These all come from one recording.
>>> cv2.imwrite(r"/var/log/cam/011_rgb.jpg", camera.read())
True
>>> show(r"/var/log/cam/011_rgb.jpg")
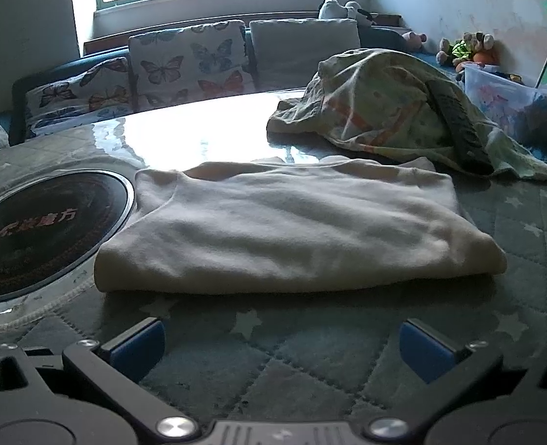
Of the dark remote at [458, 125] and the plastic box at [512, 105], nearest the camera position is the dark remote.
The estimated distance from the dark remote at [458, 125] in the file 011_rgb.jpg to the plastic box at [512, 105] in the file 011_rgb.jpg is 117.6 cm.
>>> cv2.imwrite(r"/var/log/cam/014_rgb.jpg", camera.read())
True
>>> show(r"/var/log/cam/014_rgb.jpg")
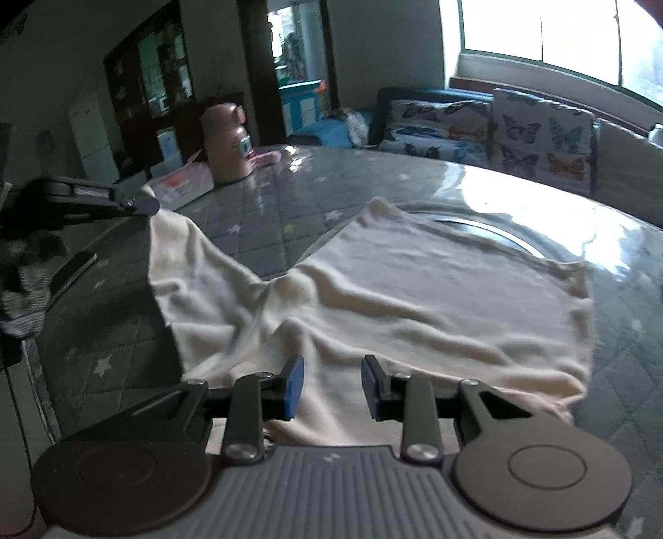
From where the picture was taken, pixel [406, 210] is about 39.4 cm away.
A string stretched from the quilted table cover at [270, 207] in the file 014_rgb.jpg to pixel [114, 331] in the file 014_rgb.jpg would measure 27.6 cm.
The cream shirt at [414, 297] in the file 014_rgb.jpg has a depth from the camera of 26.6 cm.
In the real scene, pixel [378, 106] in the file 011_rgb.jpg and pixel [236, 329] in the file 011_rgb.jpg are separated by 31.5 cm, point to point.
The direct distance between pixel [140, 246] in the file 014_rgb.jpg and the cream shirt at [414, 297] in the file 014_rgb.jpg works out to 39.9 cm.
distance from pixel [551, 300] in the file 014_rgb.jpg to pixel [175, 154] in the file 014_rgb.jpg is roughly 417.2 cm
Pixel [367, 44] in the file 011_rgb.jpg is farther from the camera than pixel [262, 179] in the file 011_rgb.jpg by 161.3 cm.
